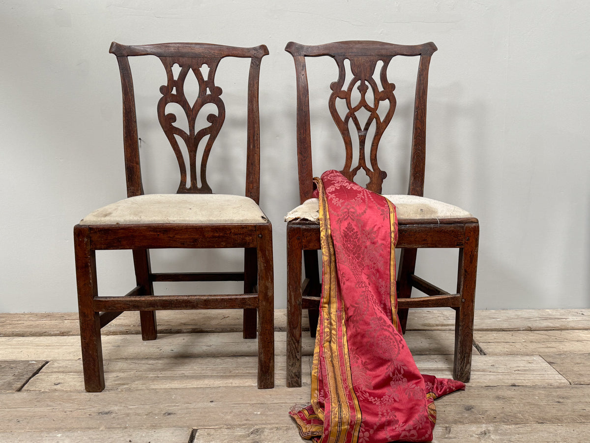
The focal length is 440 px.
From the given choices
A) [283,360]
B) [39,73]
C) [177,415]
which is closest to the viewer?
[177,415]

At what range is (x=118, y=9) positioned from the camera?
1.68 metres

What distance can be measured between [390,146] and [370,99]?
21 centimetres

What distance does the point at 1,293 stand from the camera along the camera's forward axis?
6.03ft

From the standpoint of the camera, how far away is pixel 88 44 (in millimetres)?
1690

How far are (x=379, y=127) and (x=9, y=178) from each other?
1.47 m

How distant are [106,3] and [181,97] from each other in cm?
56

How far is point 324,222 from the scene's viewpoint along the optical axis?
3.84 ft

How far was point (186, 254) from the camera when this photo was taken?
1847mm

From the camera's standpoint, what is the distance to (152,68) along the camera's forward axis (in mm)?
1709

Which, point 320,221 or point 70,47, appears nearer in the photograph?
point 320,221

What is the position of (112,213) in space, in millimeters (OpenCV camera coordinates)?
(-483, -20, 1160)

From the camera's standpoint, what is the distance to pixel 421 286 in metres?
1.47

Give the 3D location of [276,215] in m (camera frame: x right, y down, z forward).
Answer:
(-0.08, -0.02, 1.84)

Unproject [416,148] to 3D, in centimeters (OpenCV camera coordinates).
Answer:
(42, -25, 150)

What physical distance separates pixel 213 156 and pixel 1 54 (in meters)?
0.88

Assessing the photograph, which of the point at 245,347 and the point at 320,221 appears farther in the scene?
the point at 245,347

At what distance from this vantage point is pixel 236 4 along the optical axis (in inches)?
66.3

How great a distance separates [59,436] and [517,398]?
115cm

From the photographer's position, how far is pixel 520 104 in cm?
177

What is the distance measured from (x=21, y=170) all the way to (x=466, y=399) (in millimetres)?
1796

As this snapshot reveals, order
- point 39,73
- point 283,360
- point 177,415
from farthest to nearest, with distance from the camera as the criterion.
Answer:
1. point 39,73
2. point 283,360
3. point 177,415

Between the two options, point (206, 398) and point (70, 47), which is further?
point (70, 47)
